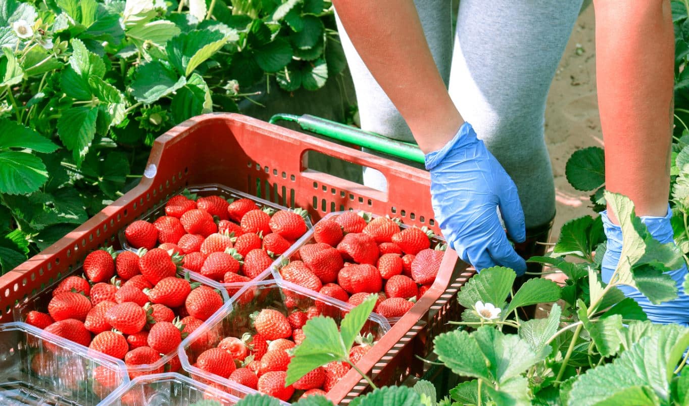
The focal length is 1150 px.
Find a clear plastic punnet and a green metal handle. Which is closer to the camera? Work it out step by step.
Clear plastic punnet: pixel (242, 323), depth: about 115.9 cm
Green metal handle: pixel (354, 136), depth: about 131.0 cm
Depths: 115.9 < 131.0
Answer: clear plastic punnet
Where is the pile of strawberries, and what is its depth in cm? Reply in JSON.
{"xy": [130, 306], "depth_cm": 112.4}
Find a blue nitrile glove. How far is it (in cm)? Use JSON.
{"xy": [475, 203], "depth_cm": 113.2}
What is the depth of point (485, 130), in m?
1.287
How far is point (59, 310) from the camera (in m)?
1.131
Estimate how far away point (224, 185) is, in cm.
136.5
